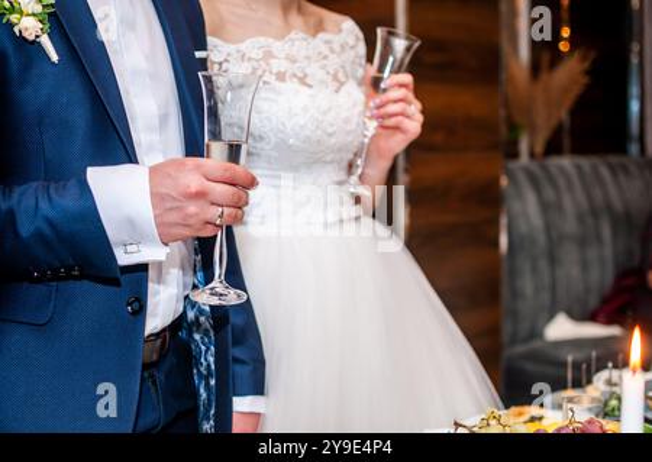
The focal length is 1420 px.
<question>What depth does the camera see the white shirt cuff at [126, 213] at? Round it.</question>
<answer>1.4m</answer>
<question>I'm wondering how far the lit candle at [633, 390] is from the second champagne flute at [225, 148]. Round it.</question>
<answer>0.5m</answer>
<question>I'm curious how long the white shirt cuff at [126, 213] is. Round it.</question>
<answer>0.1m</answer>
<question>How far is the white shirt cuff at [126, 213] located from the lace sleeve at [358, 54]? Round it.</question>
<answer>0.5m</answer>
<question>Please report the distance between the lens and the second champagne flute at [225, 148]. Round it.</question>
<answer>1.4m</answer>
